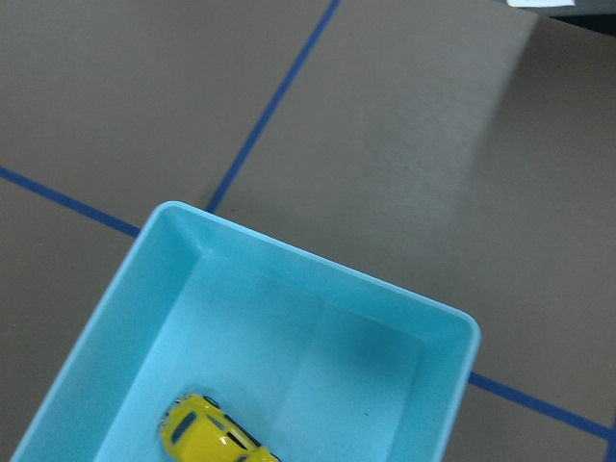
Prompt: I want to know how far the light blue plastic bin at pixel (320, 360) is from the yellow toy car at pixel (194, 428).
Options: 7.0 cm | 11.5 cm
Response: 11.5 cm

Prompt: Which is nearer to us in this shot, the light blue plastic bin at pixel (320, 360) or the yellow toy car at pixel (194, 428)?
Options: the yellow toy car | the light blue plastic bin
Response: the yellow toy car

